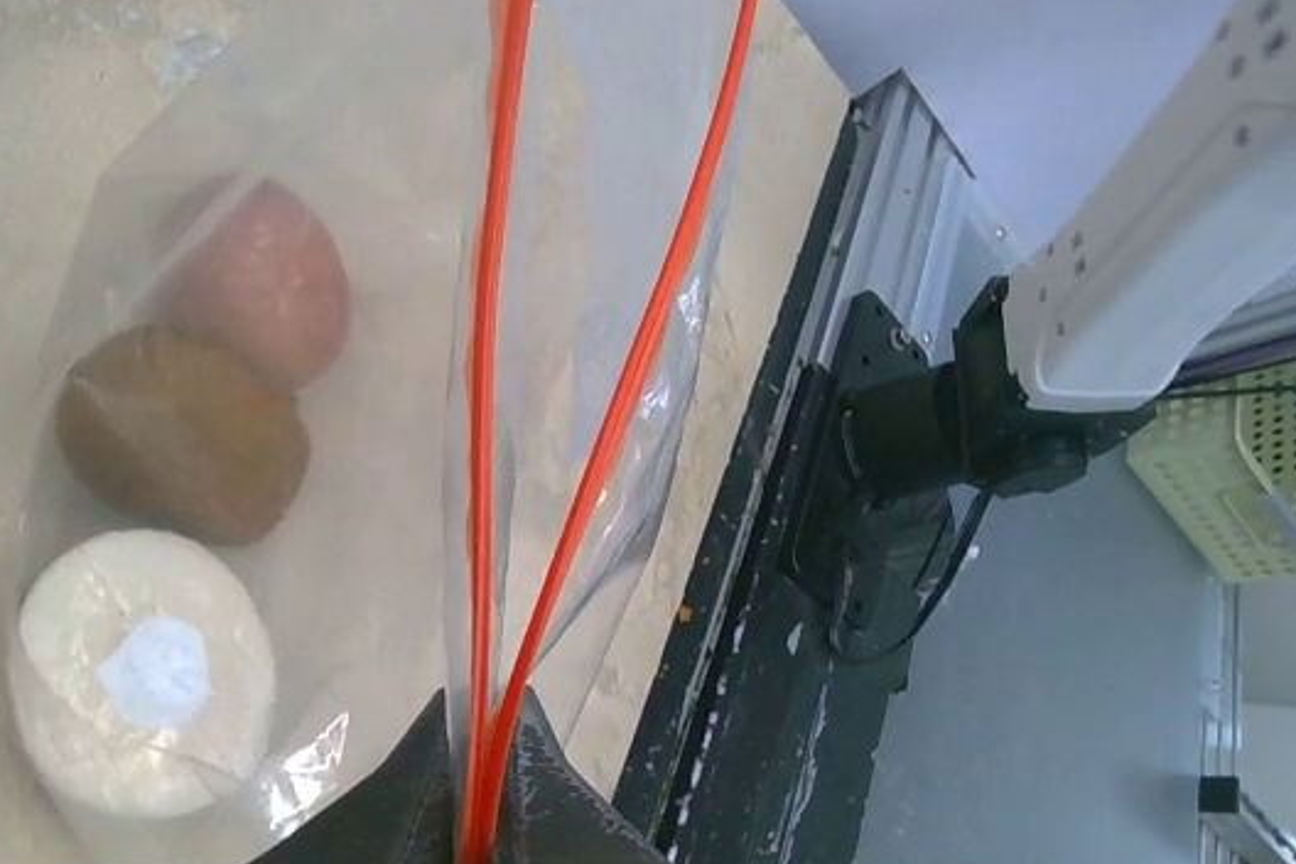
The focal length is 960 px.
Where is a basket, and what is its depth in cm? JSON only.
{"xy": [1221, 462], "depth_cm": 72.2}
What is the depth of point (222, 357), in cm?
28.6
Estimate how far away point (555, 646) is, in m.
0.38
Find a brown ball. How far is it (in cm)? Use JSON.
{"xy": [173, 428], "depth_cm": 27.2}
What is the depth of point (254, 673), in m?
0.28
